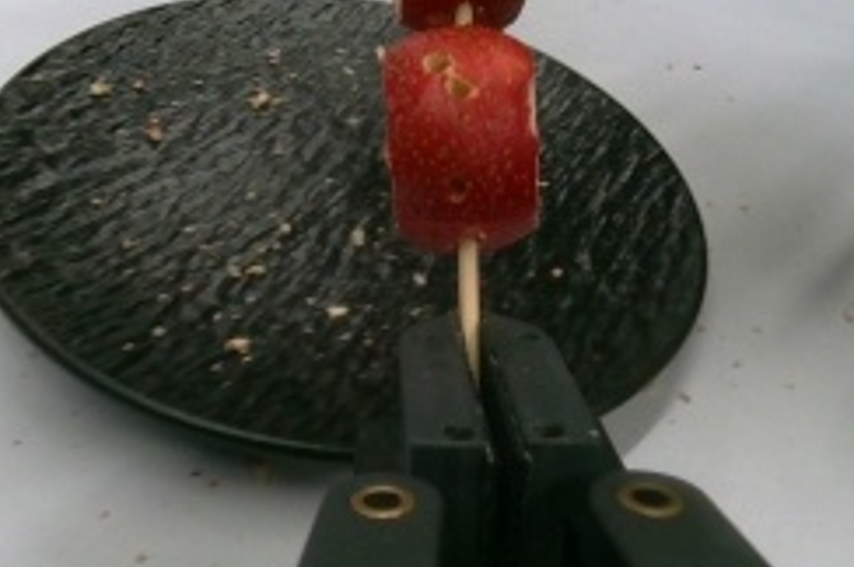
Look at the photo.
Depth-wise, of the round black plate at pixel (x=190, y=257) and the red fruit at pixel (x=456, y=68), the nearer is the red fruit.
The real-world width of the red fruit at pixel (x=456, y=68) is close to 1.8 centimetres.
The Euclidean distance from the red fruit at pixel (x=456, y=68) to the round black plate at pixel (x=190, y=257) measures 12.4 centimetres.
